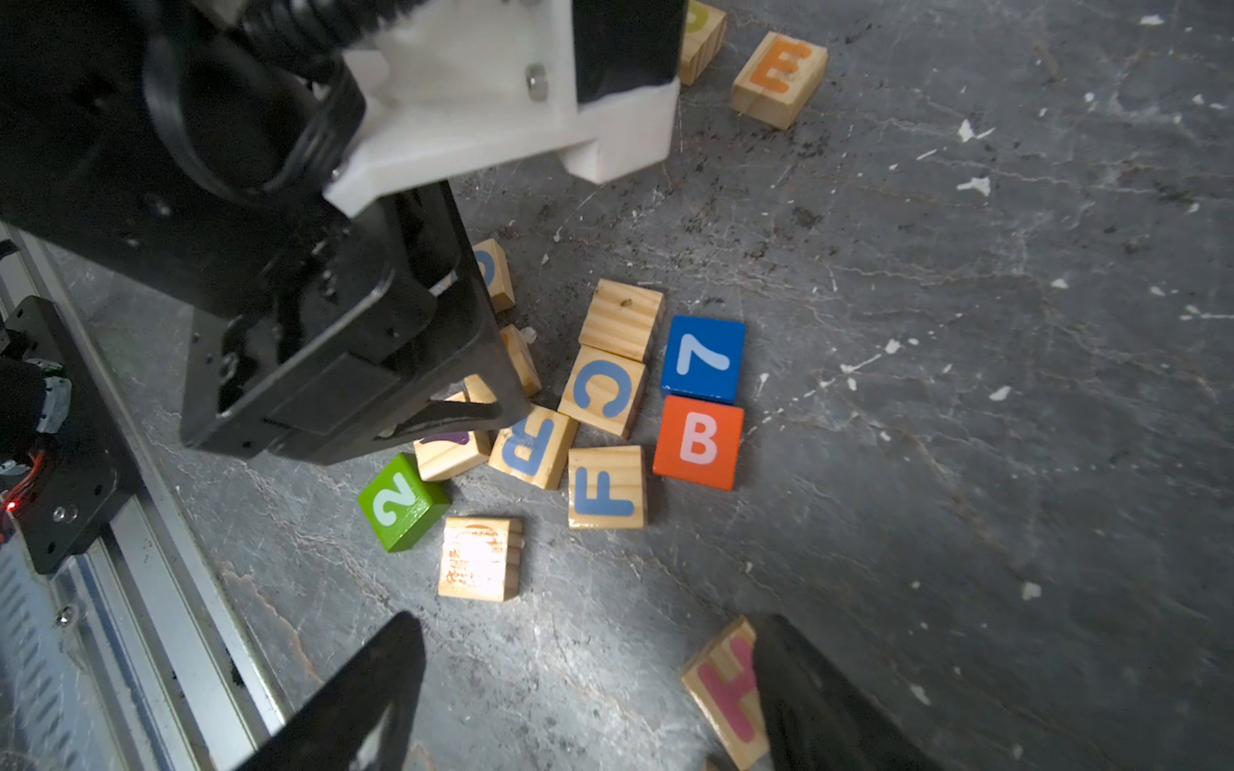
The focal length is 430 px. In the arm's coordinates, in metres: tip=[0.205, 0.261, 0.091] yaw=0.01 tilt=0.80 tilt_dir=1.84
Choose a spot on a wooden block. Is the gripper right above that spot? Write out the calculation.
Wooden block: pixel (777, 81)
Spot straight below the gripper: (647, 587)
Gap right in the image ≈ 0.067 m
Gap up in the image ≈ 0.199 m
Image right, in the arm's axes = (cos(yaw), sin(yaw)) = (cos(0.01), sin(0.01)) = (1.000, 0.010)
Image up, in the arm's axes = (-sin(yaw), cos(yaw)) = (-0.010, 1.000)
Move = gap right × image right + gap up × image up = 0.067 × (1.000, 0.010) + 0.199 × (-0.010, 1.000) = (0.065, 0.200) m
Target = tip + move = (0.205, 0.261) + (0.065, 0.200) = (0.270, 0.461) m
Distance to move = √(0.065² + 0.200²) = 0.210 m
Lined up (within 0.02 m)? 0.210 ≥ 0.02, so no
